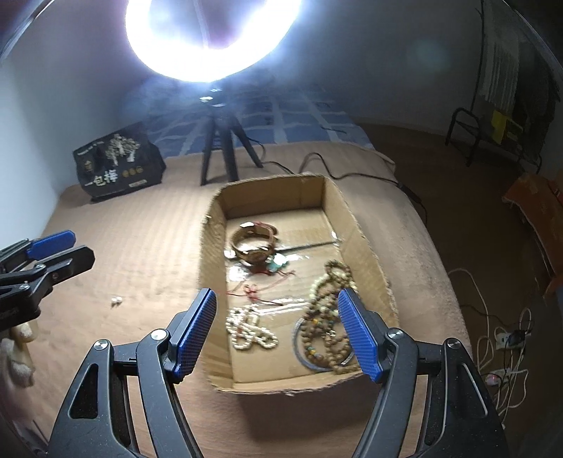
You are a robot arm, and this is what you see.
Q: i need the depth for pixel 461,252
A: approx. 64.2 centimetres
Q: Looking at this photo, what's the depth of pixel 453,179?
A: approx. 95.8 centimetres
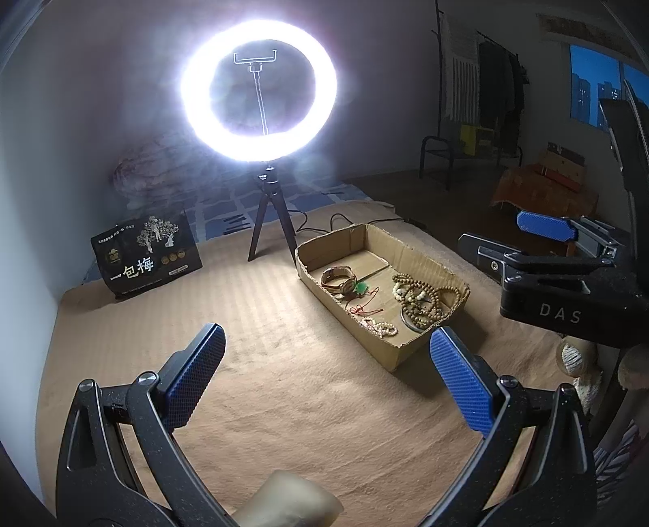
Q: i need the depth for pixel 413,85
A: approx. 166.2 centimetres
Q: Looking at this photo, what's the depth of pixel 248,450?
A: approx. 21.3 centimetres
